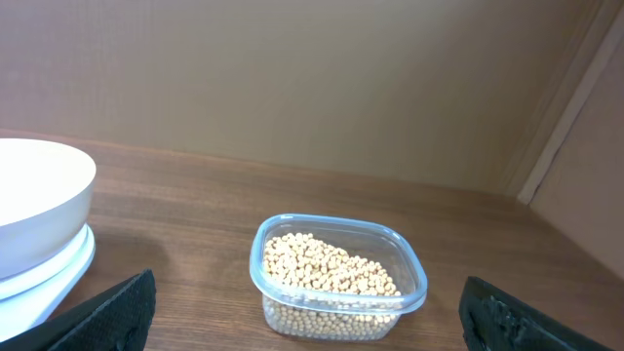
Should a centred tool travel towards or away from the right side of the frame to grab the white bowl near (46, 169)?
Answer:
Away from.
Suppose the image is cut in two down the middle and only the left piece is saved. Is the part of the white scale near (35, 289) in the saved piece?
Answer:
Yes.
